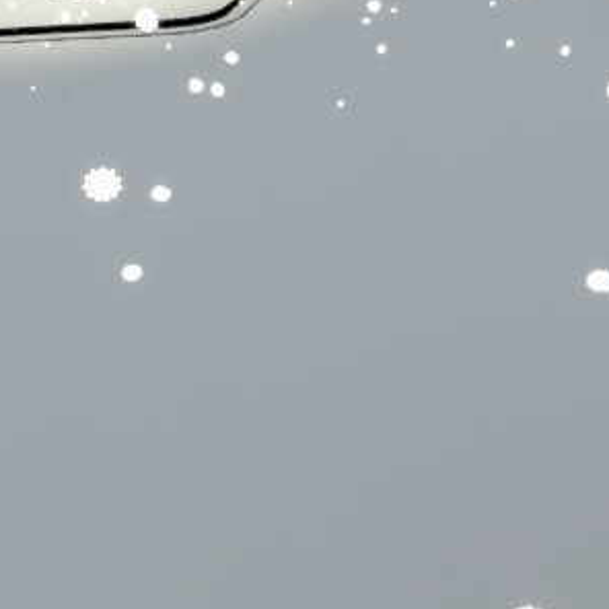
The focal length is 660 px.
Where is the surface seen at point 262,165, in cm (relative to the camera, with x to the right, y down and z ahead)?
(-59, -194, 919)

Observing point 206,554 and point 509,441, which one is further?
point 509,441

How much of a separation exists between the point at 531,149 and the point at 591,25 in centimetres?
624

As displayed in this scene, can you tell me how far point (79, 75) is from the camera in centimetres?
1372

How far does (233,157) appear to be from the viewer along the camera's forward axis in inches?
374

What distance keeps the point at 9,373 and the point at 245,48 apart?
10356 millimetres

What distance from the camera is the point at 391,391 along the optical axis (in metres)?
5.34

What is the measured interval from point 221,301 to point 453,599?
12.1ft

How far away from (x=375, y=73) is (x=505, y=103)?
9.18 feet

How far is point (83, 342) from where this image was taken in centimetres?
627

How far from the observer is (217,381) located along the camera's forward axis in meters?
5.64

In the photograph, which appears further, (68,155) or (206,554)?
(68,155)

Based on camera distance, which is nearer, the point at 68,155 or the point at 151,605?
the point at 151,605

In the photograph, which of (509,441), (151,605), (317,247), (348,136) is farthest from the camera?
(348,136)

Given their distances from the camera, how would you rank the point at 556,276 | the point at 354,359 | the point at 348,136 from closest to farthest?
the point at 354,359, the point at 556,276, the point at 348,136

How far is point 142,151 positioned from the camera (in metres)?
10.0

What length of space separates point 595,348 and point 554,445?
1.20 m

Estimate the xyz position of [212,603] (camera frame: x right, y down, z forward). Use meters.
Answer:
(-0.56, 1.82, 4.02)

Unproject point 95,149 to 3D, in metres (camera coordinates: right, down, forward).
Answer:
(-3.25, -2.42, 10.26)

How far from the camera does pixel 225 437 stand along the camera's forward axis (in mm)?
5116

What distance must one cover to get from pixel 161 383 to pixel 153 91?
830 cm

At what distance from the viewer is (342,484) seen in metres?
4.64

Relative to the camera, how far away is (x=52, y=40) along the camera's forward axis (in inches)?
646
